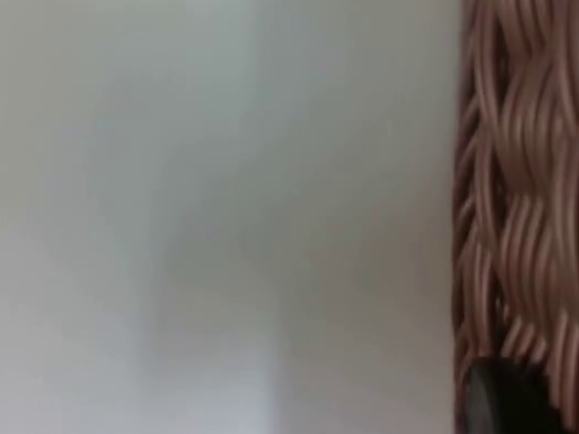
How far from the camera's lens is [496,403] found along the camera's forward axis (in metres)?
0.122

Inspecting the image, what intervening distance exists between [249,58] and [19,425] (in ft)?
0.278

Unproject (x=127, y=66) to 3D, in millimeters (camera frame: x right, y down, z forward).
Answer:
(-31, -29, 129)

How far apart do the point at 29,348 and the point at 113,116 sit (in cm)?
4.7

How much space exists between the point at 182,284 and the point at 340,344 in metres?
0.039

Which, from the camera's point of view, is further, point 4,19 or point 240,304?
point 240,304

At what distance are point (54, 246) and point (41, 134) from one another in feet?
0.069

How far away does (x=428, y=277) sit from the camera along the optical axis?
0.157m

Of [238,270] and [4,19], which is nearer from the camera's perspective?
[4,19]

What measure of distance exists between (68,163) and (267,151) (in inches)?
1.55

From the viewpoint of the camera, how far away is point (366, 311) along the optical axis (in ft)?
0.500

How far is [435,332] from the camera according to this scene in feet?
0.522

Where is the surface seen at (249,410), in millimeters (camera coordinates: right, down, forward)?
(-9, 42, 146)

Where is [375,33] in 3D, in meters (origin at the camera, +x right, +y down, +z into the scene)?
(0.018, -0.039, 0.145)

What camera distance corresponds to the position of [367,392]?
0.155 metres

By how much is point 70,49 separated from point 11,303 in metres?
0.049

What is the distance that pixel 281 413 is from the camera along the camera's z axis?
148 millimetres

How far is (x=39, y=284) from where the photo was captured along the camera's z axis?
0.421ft

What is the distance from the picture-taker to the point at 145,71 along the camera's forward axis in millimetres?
130

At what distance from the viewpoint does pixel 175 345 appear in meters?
0.139
